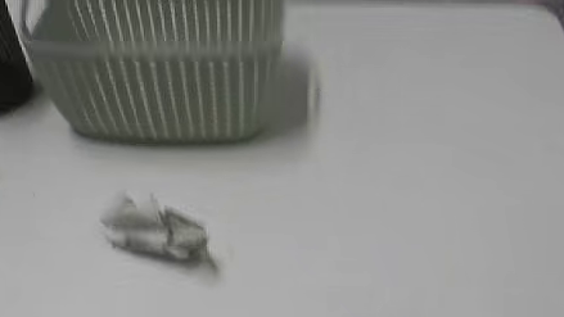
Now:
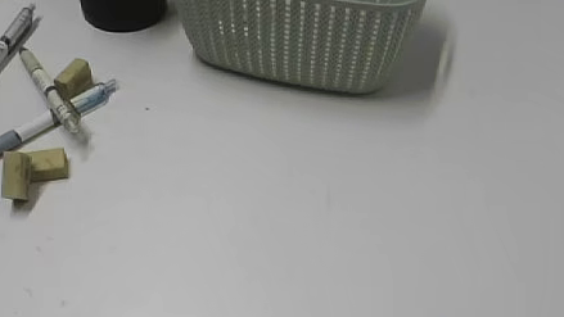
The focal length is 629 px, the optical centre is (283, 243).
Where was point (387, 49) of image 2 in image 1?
[256, 94]
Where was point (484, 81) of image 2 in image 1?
[353, 105]
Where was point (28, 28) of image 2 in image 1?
out of view
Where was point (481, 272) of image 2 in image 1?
[386, 286]
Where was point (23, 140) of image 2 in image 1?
out of view
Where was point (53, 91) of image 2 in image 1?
out of view
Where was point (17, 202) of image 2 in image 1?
out of view
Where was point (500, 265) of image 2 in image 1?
[401, 275]
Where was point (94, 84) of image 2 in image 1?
out of view
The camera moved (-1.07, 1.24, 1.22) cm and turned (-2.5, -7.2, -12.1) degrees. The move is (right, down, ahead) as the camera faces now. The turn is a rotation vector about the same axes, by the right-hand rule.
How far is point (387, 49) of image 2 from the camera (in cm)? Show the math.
Same point in image 1: (256, 94)
Lens distortion: small
Corrected for the turn = (256, 94) rotated by (2.5, 7.2, 12.1) degrees = (370, 70)
Shift in y = 70 - 49 = 21 px
Pixels from centre = 70 - 243 = -173 px
Depth = (focal length * move down - pixels from centre * move ahead) / shift = (629 * 1.24 - (-173) * 1.22) / 21 = (779.96 - (-211.06)) / 21 = 991.02 / 21 = 47.2 cm
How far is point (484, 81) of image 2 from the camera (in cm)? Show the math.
Same point in image 1: (353, 105)
Lens distortion: small
Corrected for the turn = (353, 105) rotated by (2.5, 7.2, 12.1) degrees = (467, 99)
Shift in y = 99 - 81 = 18 px
Pixels from centre = 99 - 243 = -144 px
Depth = (focal length * move down - pixels from centre * move ahead) / shift = (629 * 1.24 - (-144) * 1.22) / 18 = (779.96 - (-175.68)) / 18 = 955.64 / 18 = 53.1 cm
